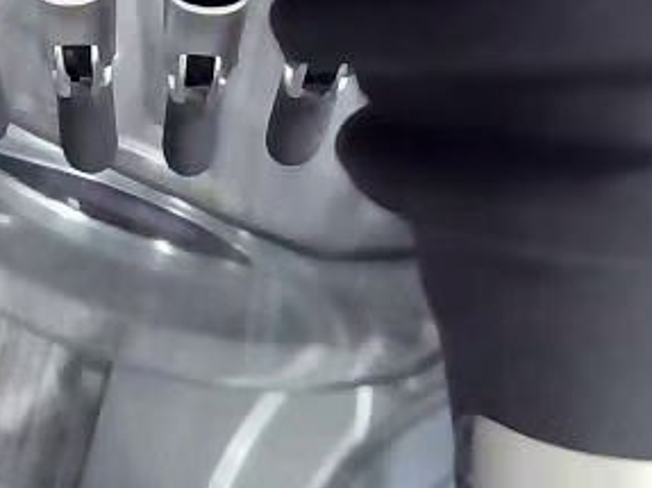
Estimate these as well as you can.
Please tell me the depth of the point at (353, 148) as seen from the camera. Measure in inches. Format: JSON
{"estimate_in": 2.8}
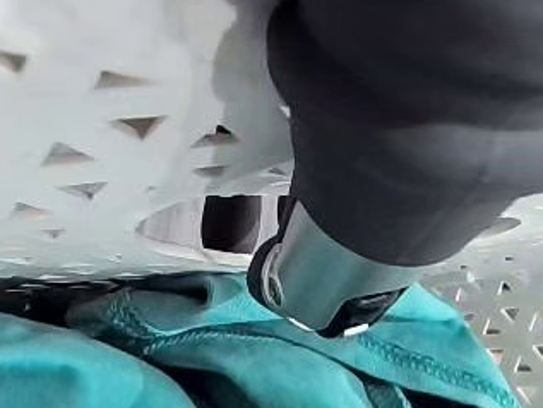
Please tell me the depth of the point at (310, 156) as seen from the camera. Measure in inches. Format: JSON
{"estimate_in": 2.5}
